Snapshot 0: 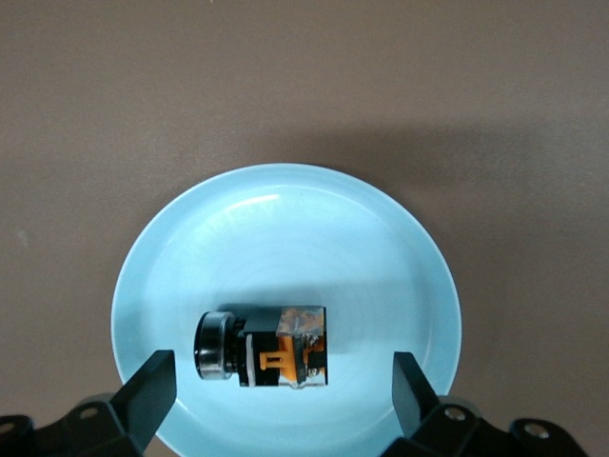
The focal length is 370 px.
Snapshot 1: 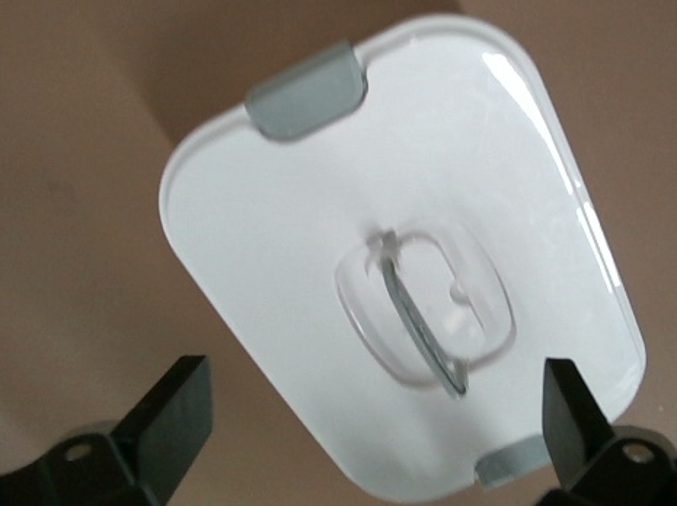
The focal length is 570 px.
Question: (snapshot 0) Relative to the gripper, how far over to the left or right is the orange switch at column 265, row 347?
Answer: 10 mm left

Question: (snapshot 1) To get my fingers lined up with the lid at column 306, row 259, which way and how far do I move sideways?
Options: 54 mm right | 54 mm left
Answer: 54 mm left

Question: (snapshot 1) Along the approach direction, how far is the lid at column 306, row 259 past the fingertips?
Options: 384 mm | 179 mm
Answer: 179 mm

